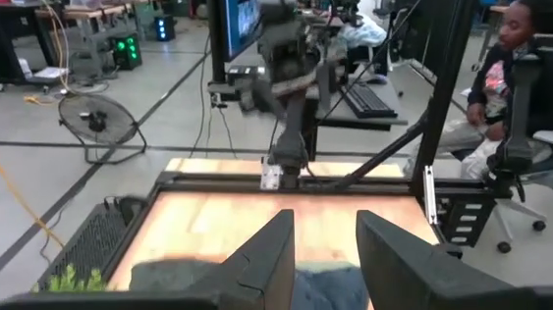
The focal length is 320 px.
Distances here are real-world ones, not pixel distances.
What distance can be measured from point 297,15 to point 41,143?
3.375m

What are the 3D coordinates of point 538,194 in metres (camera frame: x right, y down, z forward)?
(2.077, 0.314, 2.382)

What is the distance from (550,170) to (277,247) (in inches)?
88.15

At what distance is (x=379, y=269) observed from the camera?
8.2 cm

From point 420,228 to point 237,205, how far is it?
0.492 meters

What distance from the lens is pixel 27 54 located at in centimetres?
445.1

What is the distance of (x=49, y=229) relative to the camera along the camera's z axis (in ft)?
6.664

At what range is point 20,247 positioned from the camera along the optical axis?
1.933m

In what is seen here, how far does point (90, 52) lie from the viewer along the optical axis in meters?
4.739

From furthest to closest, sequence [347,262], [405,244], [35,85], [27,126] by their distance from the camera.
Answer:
[35,85]
[27,126]
[347,262]
[405,244]

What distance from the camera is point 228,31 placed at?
118.4cm

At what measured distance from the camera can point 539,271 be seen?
1724mm

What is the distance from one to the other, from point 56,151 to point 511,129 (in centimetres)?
338.6

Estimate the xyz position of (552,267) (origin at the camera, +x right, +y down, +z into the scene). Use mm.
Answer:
(1617, 658, 1744)

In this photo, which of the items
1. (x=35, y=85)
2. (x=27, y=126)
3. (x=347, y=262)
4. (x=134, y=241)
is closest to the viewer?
(x=347, y=262)

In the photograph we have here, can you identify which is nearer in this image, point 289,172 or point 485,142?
point 289,172

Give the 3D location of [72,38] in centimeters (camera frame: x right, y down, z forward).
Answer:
(-288.4, -164.4, 466.1)

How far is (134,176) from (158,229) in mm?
2005

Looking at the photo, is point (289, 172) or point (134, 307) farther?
point (289, 172)

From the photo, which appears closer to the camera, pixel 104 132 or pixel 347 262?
pixel 347 262

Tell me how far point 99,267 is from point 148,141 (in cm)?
263.8

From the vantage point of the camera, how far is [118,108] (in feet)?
9.009

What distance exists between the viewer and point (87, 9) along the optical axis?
15.656ft
